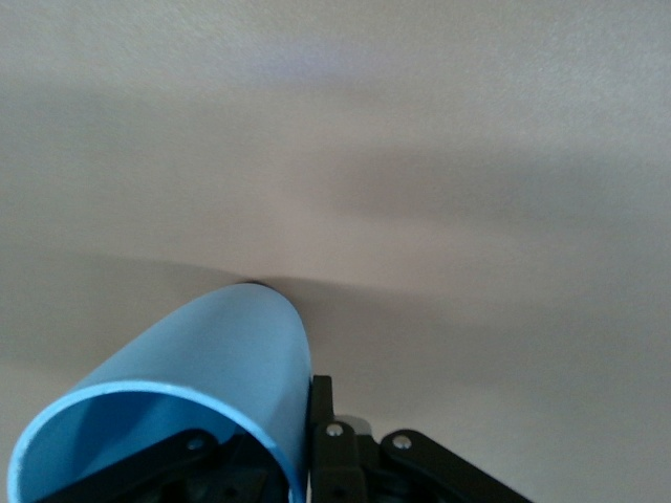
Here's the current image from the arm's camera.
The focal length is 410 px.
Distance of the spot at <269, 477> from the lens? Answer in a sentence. Seen from the camera, the spot at <269, 477> lies at a depth of 3.8 inches.
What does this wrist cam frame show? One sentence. A black gripper has hold of a light blue, open-ended cup-like object by its wall, against a plain greyish-beige surface.
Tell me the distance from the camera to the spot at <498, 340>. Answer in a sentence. In camera coordinates, the spot at <498, 340> has a depth of 8.2 inches.
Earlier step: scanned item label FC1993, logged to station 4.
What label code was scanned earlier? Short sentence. The scanned label code was FC1993.
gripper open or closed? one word Closed
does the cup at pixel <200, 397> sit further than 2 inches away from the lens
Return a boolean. True
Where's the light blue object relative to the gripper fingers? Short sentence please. The light blue object is held between the black gripper fingers, with one finger inside it and one outside.
